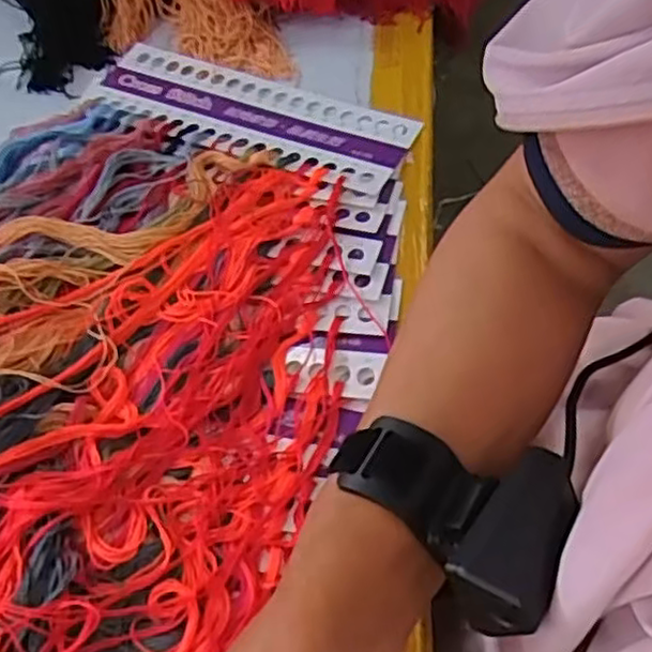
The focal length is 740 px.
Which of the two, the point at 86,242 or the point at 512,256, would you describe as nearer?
the point at 512,256

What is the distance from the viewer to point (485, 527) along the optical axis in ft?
0.903

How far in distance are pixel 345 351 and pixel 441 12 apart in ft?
1.115

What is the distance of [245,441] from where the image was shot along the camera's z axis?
0.382 meters

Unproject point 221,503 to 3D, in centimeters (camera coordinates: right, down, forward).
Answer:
(-5.0, 8.5, 35.5)

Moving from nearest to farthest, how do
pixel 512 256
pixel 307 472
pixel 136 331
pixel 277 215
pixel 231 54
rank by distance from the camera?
pixel 512 256 < pixel 307 472 < pixel 136 331 < pixel 277 215 < pixel 231 54

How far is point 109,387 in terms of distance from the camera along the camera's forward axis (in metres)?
0.397

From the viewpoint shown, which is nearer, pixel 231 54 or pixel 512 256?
pixel 512 256

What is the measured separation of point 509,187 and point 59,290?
0.855 feet

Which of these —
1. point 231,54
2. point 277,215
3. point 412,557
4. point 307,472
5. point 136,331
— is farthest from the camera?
point 231,54

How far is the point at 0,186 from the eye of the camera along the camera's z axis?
485mm

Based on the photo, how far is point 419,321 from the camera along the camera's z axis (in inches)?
12.94

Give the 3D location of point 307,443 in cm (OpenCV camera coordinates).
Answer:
(-0.9, 6.0, 37.9)

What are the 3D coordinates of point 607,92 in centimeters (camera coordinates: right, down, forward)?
(8.9, -7.4, 23.1)

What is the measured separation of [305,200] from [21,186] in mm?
185

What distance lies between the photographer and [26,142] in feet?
1.710

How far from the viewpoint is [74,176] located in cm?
48.5

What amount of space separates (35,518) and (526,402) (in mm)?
226

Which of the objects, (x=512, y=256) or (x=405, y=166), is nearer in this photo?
(x=512, y=256)

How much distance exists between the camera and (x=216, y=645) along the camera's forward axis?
12.64 inches

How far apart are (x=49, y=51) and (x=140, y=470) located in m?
0.386

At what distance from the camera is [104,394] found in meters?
0.395

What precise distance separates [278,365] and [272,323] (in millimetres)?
25
